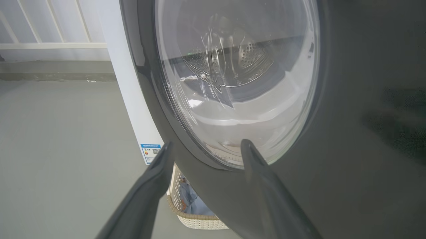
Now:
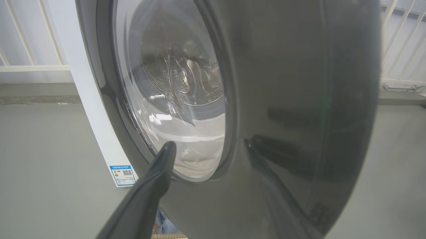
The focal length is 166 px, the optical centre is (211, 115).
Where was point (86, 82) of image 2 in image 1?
[122, 59]
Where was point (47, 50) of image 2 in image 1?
[76, 27]
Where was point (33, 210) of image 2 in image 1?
[69, 180]
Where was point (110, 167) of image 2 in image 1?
[141, 145]
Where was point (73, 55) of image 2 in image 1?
[109, 30]
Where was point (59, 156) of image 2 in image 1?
[92, 131]
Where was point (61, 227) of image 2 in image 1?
[96, 198]
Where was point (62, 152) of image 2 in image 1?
[94, 127]
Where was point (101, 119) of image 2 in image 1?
[135, 98]
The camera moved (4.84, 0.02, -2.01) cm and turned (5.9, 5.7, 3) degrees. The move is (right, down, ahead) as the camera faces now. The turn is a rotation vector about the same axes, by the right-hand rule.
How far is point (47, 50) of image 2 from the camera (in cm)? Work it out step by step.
Same point in image 1: (76, 27)
Lens distortion: too large to triangulate
Depth ≈ 101.2 cm
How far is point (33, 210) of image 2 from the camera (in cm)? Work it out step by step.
Same point in image 1: (69, 180)
Lens distortion: too large to triangulate
Depth ≈ 50.5 cm
